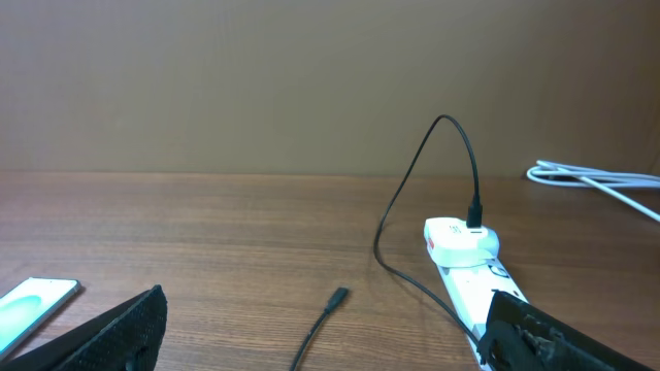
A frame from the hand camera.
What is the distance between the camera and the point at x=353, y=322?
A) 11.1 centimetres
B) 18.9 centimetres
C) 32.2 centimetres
C)
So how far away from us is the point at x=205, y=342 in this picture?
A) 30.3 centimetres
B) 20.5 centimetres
A)
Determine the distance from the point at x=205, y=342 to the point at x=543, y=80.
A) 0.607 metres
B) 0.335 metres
A)
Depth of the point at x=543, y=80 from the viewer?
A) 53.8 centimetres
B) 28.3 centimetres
A)
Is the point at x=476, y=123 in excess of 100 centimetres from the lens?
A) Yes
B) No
B)
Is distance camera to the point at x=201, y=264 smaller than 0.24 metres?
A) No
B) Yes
A)
